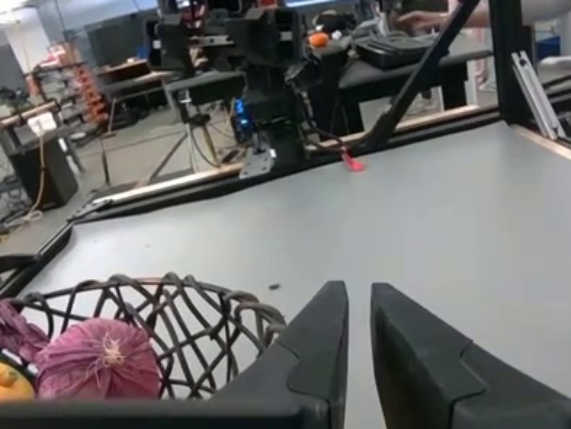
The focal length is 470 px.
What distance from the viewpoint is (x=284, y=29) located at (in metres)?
0.657

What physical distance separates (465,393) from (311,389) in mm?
19

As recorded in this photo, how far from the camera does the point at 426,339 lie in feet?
0.242

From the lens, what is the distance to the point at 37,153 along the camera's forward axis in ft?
11.518

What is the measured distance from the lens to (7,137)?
361.1cm

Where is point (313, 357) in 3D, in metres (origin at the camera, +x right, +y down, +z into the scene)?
(0.004, 0.021, 0.068)

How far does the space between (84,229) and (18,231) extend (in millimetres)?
2963

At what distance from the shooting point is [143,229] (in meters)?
0.556

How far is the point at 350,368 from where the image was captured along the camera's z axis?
0.275 meters

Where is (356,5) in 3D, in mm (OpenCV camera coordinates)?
(184, -537, 1200)

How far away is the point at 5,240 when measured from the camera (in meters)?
3.094

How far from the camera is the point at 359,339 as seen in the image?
11.54 inches

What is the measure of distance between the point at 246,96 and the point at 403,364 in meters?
0.651

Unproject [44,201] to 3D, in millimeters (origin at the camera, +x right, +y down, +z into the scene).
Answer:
(-1750, -94, 3534)

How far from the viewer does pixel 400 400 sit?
7.7 centimetres
